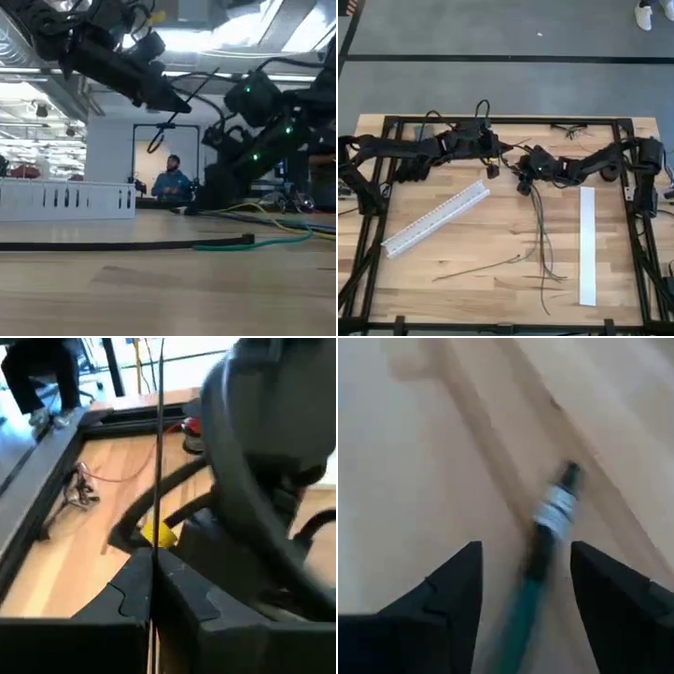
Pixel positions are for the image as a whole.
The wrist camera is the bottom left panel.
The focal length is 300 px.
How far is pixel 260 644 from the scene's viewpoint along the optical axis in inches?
1.51

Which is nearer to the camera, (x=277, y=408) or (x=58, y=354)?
(x=277, y=408)

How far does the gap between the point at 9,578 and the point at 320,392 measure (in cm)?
34.2

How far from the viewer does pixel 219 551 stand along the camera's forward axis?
16.6 centimetres

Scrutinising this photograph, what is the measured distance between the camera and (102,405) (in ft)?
2.211

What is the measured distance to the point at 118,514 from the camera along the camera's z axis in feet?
1.322

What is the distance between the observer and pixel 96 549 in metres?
0.360

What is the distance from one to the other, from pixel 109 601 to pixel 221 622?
0.076ft

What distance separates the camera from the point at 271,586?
0.165 m

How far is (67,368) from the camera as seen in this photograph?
97.96 inches

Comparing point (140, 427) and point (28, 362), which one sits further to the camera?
point (28, 362)

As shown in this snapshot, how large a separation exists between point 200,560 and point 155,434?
0.413 m

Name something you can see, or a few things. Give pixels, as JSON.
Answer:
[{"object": "thin dark strand", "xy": [159, 431]}]

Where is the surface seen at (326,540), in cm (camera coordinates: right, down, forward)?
(15.9, 3.6, 33.3)

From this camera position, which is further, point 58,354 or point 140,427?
point 58,354

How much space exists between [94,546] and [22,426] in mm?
3081

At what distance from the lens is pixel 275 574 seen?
0.535 ft

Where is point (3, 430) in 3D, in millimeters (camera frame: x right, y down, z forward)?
(-1729, -803, 2962)
